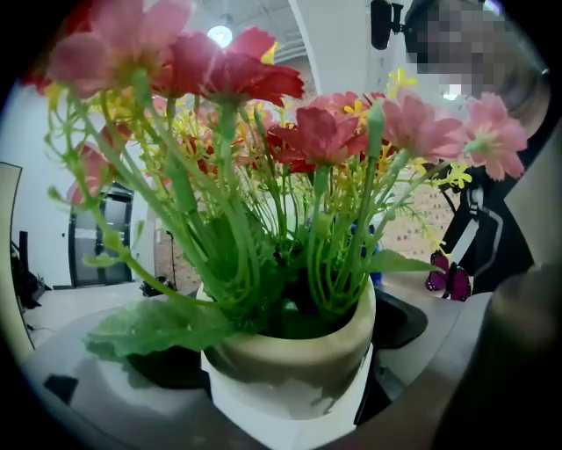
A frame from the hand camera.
Pixel column 181, row 258 appears at a camera distance of 7.4 ft.
The distance of pixel column 194, row 286 from pixel column 181, row 258 is about 2.1 ft.
From the lens, pixel column 194, row 286 is about 6.7 ft away.
